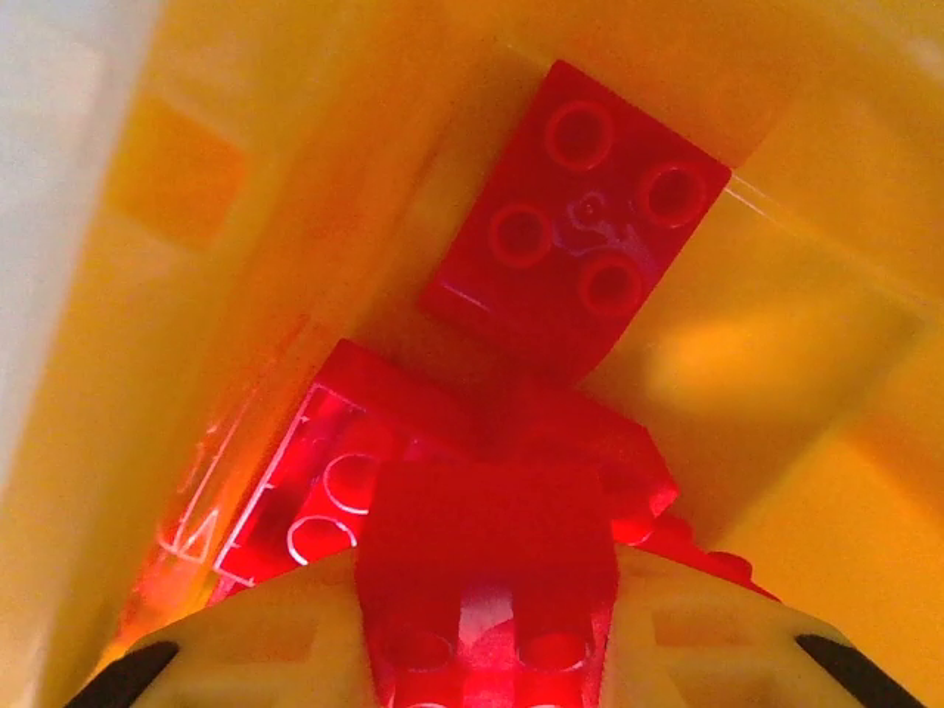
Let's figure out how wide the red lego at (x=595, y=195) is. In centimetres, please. around 3cm
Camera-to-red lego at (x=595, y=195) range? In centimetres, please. around 9cm
